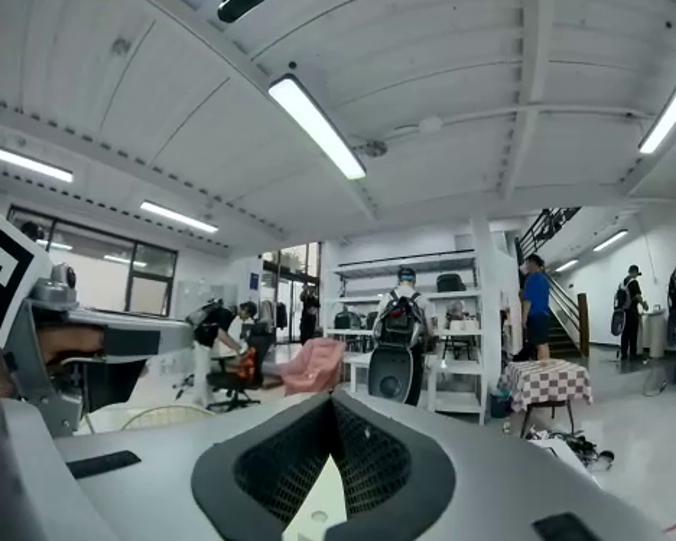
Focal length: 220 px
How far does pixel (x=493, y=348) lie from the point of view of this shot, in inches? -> about 84.1 inches
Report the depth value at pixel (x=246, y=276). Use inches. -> about 219.0 inches
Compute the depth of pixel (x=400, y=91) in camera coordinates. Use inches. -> about 58.5 inches
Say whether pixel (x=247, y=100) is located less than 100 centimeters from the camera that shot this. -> no
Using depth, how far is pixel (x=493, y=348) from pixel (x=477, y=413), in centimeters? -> about 79.0 centimeters
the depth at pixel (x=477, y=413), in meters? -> about 1.996 meters
